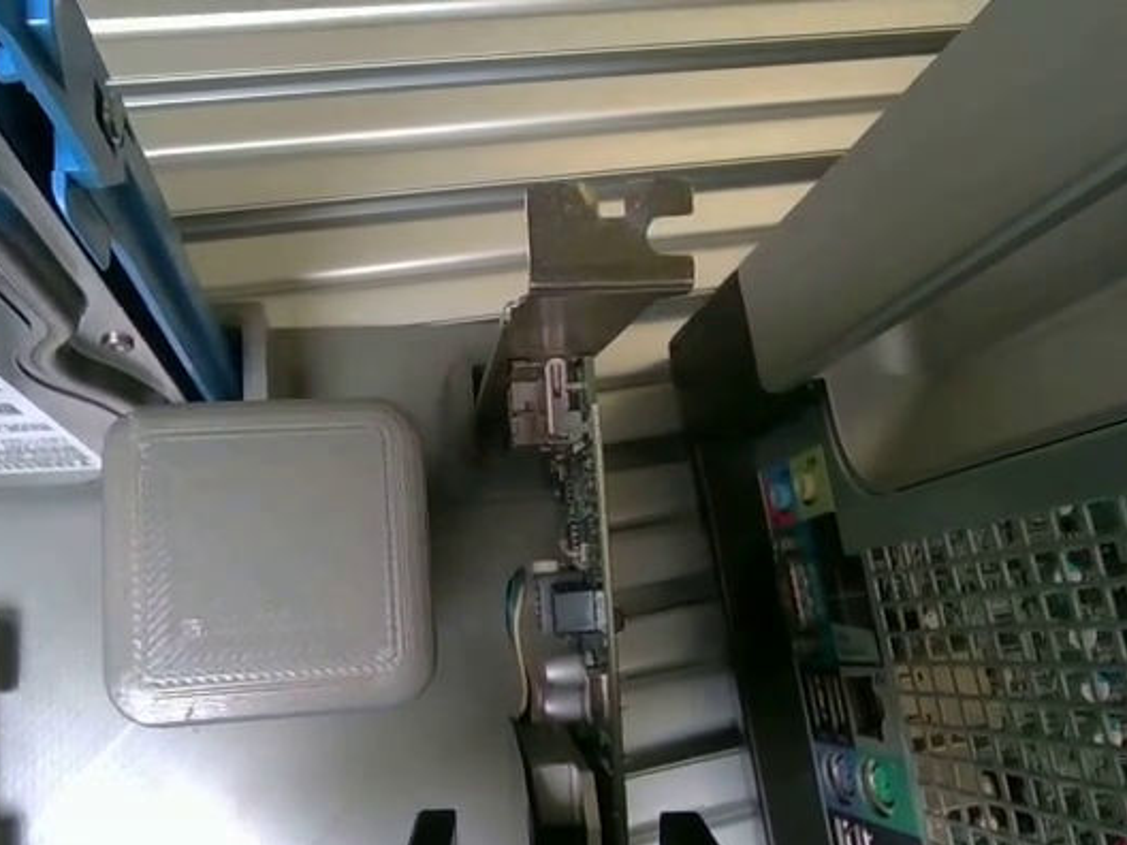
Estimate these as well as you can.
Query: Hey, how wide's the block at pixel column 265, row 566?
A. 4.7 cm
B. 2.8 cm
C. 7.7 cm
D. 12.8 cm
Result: B
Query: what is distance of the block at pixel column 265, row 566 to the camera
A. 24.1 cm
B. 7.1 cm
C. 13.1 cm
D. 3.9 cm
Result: B
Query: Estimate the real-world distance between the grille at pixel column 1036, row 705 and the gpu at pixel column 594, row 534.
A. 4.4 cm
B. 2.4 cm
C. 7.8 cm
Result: C
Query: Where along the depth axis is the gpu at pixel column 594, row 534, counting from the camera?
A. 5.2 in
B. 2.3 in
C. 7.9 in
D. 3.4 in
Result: A
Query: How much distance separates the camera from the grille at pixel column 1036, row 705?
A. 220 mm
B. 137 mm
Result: B
